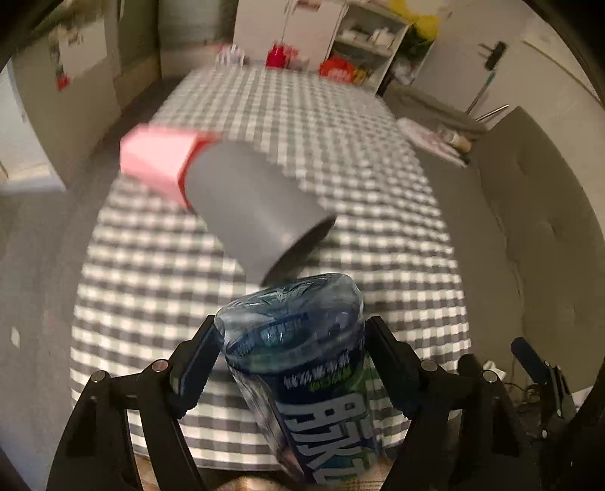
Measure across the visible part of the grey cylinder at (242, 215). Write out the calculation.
Physical span ≈ 6.0 cm
Edges: (221, 241), (281, 171)
Apparent span = √((281 - 221)² + (241 - 171)²) = 92 px
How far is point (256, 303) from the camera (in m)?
0.090
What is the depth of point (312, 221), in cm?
12.8
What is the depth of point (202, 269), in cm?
17.3
